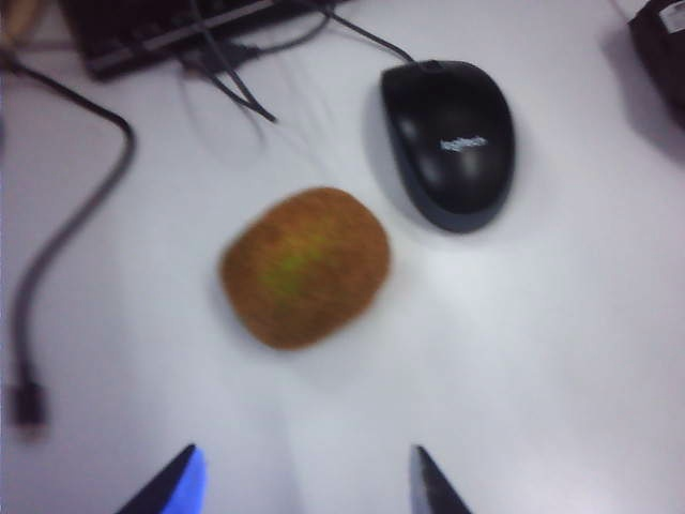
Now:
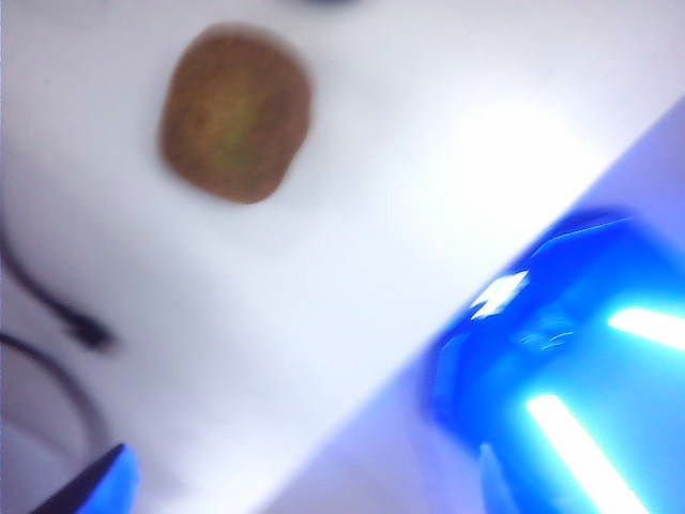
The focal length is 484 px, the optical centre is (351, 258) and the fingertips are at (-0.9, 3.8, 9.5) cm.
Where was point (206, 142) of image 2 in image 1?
[264, 257]
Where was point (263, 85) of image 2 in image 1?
[343, 235]
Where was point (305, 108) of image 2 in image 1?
[373, 282]
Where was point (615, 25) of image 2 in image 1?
out of view
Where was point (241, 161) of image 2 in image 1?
[286, 287]
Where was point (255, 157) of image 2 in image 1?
[301, 291]
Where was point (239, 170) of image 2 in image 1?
[278, 294]
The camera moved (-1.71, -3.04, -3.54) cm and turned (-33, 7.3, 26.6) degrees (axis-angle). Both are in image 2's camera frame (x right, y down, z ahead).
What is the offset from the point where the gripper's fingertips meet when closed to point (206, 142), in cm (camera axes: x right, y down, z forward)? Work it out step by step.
Match in image 1: (264, 257)
Lens distortion: small
Without the rotation = (264, 257) rotated by (33, -7.3, -26.6) degrees = (117, 18)
Disparity in y = 18 - 142 = -124 px
Pixels from centre = 18 - 258 = -240 px
Depth = (focal length × move down - pixels from centre × move ahead) / disparity = (484 × (-3.04) - (-240) × (-3.54)) / (-124) = (-1471.36 - 849.6) / (-124) = -2320.96 / (-124) = 18.7 cm
Right of the camera = (x - centre x) × depth / focal length = (206 - 351) × 18.7 / 484 = -5.6 cm
Down from the camera = (y - centre y) × depth / focal length = (142 - 258) × 18.7 / 484 = -4.5 cm
From the fingertips = (right, down, depth) - fingertips = (-5.6, -4.5, 18.7) - (-0.9, 3.8, 9.5) = (-4.7, -8.3, 9.2) cm
Between the fingers? no
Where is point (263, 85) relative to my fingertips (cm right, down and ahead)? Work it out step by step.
Match in image 1: (343, 235)
Lens distortion: small
Without the rotation = (343, 235) rotated by (33, -7.3, -26.6) degrees = (185, -55)
Disparity in y = -55 - 85 = -140 px
Pixels from centre = -55 - 258 = -313 px
Depth = (focal length × move down - pixels from centre × move ahead) / disparity = (484 × (-3.04) - (-313) × (-3.54)) / (-140) = (-1471.36 - 1108.02) / (-140) = -2579.38 / (-140) = 18.4 cm
Right of the camera = (x - centre x) × depth / focal length = (263 - 351) × 18.4 / 484 = -3.3 cm
Down from the camera = (y - centre y) × depth / focal length = (85 - 258) × 18.4 / 484 = -6.6 cm
From the fingertips = (right, down, depth) - fingertips = (-3.3, -6.6, 18.4) - (-0.9, 3.8, 9.5) = (-2.4, -10.4, 8.9) cm
Between the fingers? no
